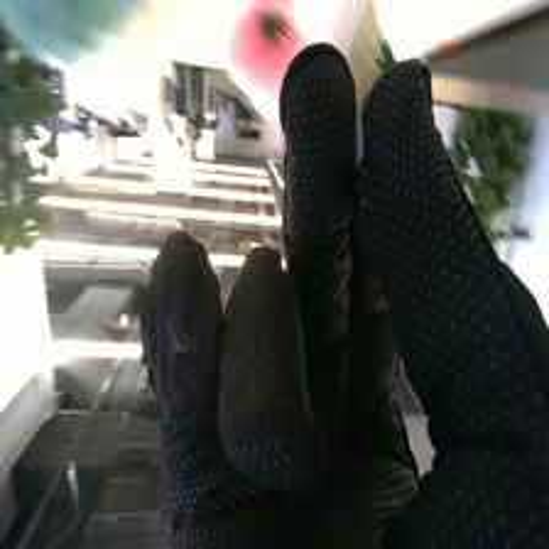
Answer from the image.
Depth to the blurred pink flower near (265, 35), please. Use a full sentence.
The depth at the blurred pink flower near (265, 35) is 5.7 inches.
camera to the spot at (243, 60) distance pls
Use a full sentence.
The spot at (243, 60) lies at roughly 5.8 inches from the camera.
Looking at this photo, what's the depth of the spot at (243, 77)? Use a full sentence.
The depth at the spot at (243, 77) is 5.9 inches.
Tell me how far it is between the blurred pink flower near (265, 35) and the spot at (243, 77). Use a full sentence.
A string stretched from the blurred pink flower near (265, 35) to the spot at (243, 77) would measure 0.7 inches.
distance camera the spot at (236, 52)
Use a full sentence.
The distance between the lens and the spot at (236, 52) is 5.8 inches.
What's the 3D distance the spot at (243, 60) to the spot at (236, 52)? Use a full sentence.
The spot at (243, 60) and the spot at (236, 52) are 0.2 inches apart.
